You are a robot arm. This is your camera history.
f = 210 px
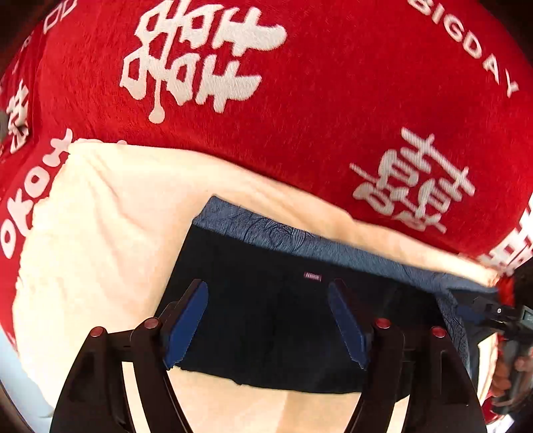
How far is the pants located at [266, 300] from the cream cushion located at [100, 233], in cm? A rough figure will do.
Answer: 22 centimetres
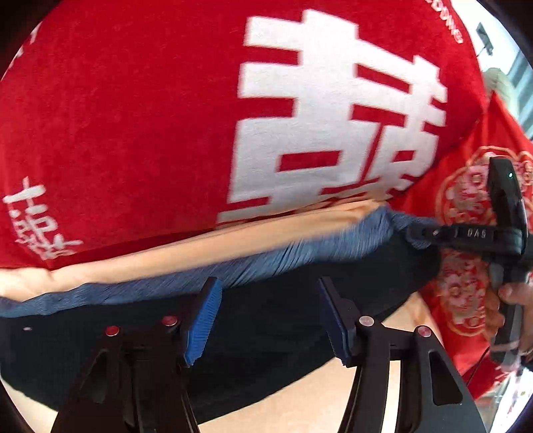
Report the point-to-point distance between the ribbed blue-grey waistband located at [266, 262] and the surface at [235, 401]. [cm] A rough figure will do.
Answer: 15 centimetres
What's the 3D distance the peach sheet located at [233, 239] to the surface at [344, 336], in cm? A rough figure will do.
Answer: 18 centimetres
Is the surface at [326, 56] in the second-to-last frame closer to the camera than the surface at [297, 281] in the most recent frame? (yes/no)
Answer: Yes
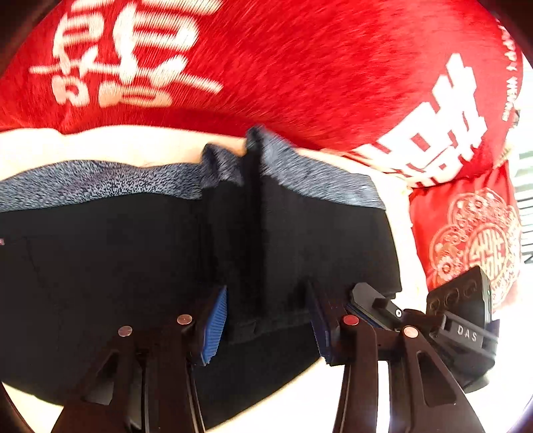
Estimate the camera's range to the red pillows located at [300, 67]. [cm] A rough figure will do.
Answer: 13 centimetres
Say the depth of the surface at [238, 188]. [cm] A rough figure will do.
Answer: 14 centimetres
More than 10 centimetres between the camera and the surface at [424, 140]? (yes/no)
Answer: Yes
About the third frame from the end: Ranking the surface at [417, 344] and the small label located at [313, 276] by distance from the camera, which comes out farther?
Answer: The small label located at [313, 276]
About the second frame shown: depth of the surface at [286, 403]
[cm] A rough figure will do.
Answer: 16 centimetres
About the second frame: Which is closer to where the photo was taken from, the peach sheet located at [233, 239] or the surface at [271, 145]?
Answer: The surface at [271, 145]
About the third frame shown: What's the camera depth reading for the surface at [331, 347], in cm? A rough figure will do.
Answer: 7 centimetres
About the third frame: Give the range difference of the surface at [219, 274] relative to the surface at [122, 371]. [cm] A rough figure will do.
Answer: 8 centimetres
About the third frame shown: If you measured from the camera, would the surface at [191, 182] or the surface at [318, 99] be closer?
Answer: The surface at [191, 182]
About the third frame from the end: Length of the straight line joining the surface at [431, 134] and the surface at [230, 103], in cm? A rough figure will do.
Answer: 23 centimetres
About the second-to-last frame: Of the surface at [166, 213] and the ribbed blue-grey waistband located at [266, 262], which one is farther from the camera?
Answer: The ribbed blue-grey waistband located at [266, 262]
